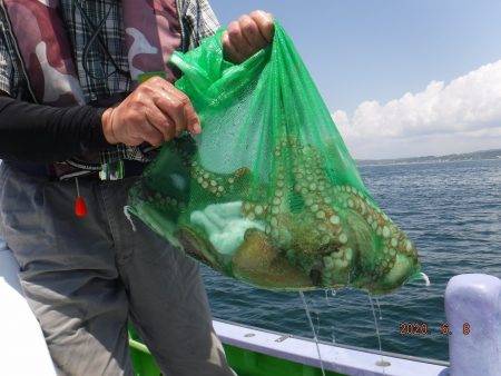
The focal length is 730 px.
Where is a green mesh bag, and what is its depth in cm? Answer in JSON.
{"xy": [268, 180], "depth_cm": 88.4}
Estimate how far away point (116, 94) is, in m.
1.027
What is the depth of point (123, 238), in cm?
107.2
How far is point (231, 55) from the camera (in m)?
0.979
